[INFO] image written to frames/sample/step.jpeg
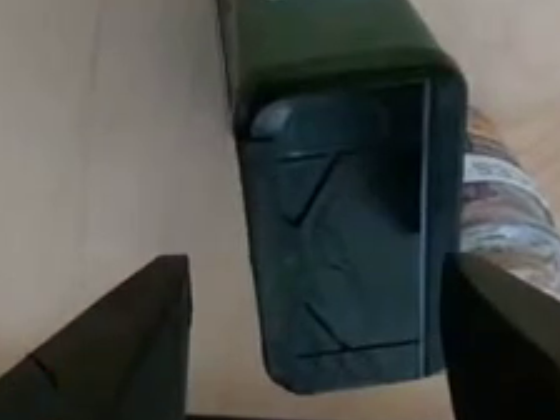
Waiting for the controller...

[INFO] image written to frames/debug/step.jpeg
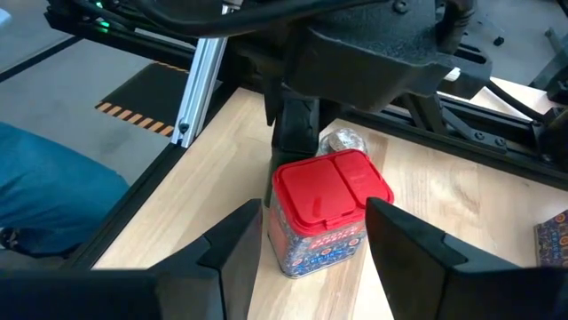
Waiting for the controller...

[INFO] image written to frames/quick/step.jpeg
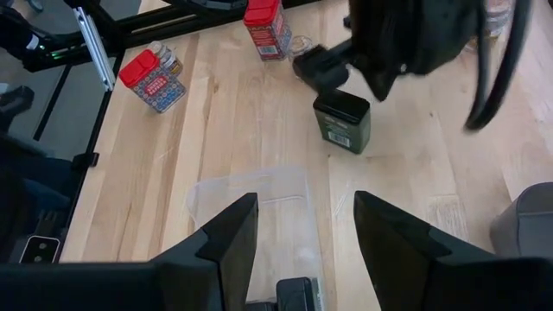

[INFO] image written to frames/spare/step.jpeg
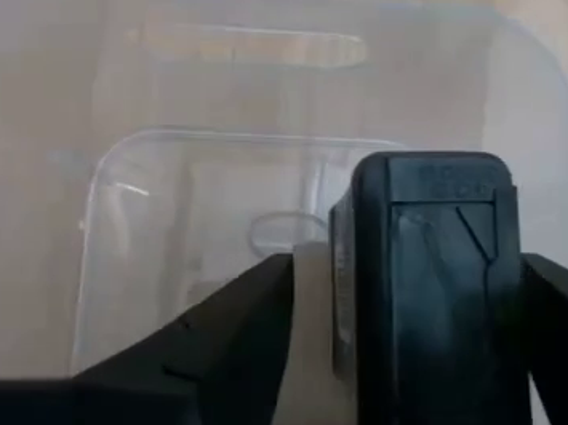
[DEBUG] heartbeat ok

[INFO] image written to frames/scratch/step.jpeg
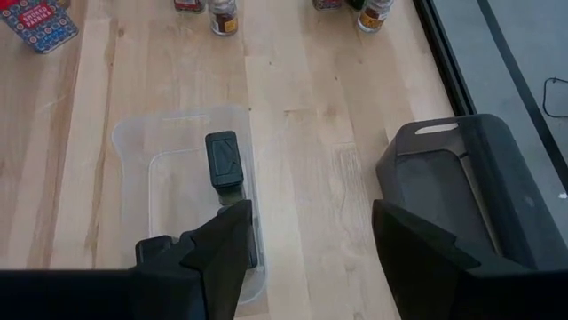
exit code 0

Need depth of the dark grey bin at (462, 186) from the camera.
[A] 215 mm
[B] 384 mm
B
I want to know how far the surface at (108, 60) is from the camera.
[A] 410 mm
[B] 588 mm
A
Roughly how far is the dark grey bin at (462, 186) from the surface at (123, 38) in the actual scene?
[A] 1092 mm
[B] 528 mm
B
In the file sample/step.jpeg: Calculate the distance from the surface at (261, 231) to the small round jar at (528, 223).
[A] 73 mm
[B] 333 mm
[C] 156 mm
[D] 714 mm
A
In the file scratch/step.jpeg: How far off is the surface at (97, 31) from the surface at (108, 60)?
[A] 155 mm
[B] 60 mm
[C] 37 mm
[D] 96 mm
B
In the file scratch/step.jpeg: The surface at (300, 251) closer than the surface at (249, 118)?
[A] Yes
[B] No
A
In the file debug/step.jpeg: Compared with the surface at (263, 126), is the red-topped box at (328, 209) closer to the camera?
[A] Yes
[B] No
A
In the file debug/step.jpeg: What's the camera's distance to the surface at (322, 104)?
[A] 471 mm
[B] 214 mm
B
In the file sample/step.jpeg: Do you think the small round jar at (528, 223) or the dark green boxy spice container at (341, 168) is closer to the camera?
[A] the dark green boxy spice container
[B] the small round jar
A
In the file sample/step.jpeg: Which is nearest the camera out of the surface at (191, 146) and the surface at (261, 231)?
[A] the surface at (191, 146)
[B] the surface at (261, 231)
B
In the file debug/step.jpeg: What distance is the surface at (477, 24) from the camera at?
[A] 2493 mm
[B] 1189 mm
A
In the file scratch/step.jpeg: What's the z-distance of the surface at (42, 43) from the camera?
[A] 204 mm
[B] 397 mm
B
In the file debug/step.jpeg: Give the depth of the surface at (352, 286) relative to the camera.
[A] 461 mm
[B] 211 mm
B
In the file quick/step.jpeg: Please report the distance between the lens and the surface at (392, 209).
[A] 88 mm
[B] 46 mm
A
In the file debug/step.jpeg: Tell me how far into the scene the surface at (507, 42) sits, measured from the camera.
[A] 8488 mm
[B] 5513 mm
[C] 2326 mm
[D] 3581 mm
C
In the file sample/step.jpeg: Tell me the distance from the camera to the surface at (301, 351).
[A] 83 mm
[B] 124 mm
B
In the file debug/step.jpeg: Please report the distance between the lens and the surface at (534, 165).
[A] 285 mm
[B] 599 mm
A
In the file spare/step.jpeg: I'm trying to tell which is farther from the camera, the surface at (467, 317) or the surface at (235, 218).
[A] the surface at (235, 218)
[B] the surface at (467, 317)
A
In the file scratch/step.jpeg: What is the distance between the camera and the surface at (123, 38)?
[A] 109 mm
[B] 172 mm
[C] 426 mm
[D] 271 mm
C
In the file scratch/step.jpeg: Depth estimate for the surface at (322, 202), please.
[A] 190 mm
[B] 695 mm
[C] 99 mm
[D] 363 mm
D
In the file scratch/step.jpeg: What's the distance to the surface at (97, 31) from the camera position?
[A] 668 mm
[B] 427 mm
B
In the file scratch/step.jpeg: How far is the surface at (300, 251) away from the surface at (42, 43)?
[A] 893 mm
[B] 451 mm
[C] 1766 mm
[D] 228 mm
B
